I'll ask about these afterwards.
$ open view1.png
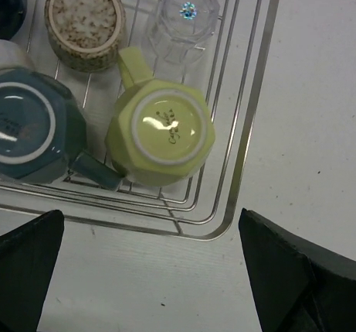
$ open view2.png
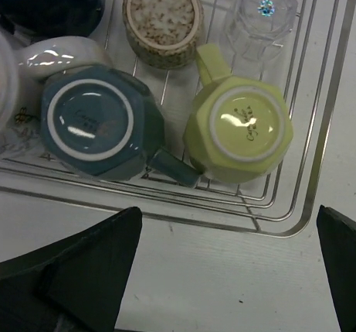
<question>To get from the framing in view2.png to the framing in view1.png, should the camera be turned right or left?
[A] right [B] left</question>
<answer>[A]</answer>
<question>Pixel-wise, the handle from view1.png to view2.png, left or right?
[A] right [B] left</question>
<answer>[A]</answer>
